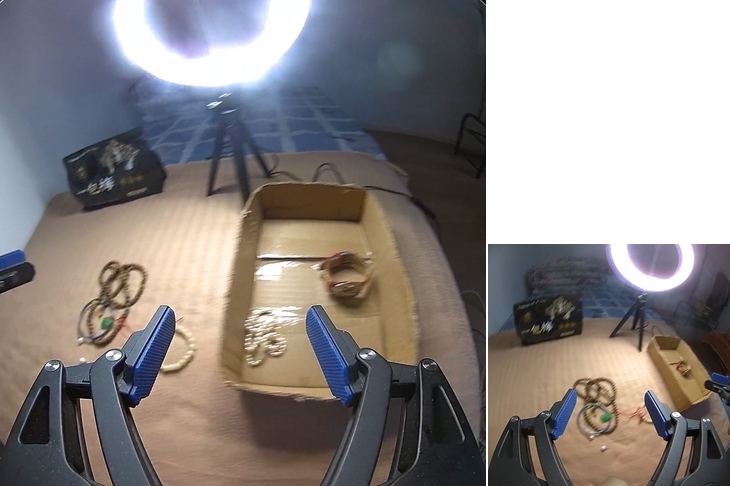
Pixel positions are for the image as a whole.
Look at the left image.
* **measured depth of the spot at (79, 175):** 42.0 centimetres.
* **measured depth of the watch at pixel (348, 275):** 26.5 centimetres.
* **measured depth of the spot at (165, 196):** 45.7 centimetres.
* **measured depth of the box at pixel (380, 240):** 25.1 centimetres.
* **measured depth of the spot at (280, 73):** 111.6 centimetres.
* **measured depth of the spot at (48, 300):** 31.0 centimetres.
